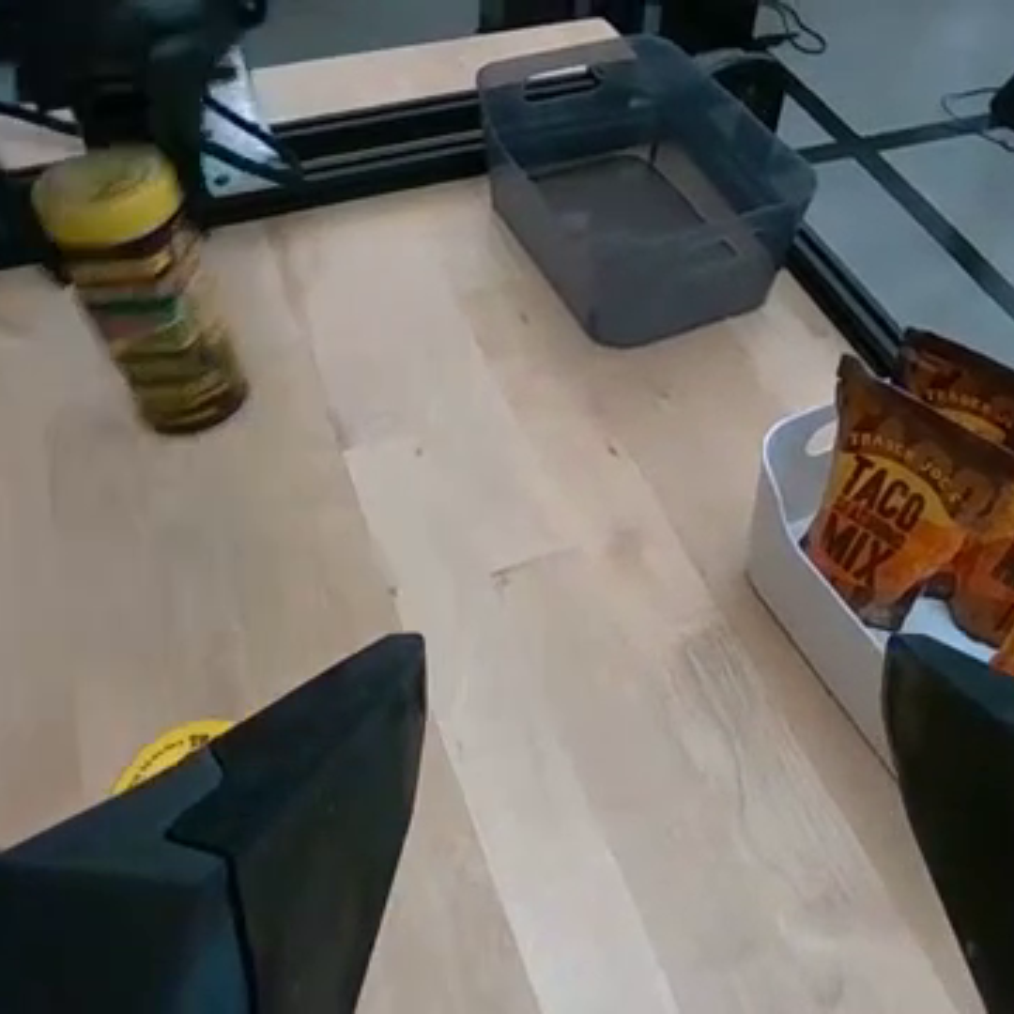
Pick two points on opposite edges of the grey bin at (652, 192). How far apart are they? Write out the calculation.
True size ≈ 18.2 cm
Edges: (502, 217), (797, 158)
Apparent size = √((797 − 502)² + (217 − 158)²) = 301 px
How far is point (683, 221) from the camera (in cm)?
60.6
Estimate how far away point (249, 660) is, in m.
0.399
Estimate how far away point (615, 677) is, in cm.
40.2
